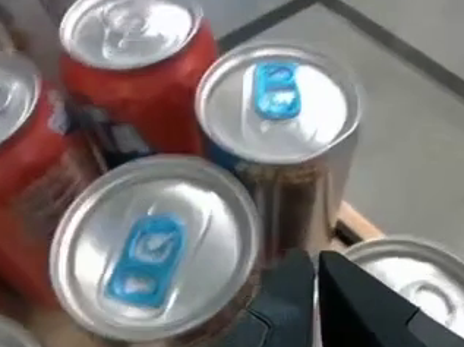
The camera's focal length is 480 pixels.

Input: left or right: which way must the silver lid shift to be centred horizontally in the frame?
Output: right
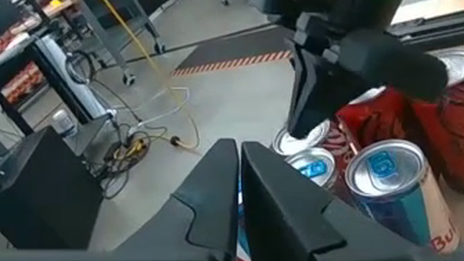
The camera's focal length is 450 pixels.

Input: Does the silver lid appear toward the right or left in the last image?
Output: right
